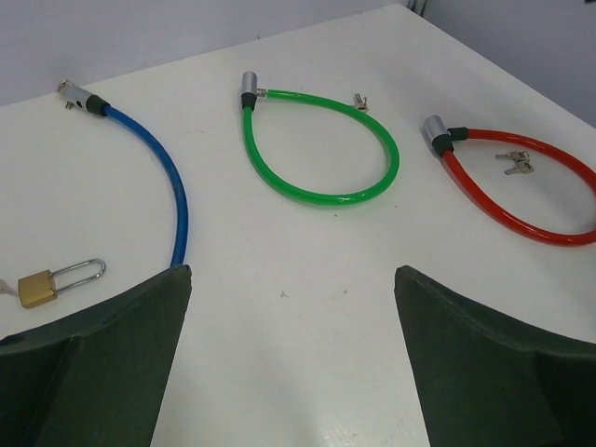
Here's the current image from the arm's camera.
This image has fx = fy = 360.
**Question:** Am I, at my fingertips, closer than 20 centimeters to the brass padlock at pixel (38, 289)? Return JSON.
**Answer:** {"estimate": false}

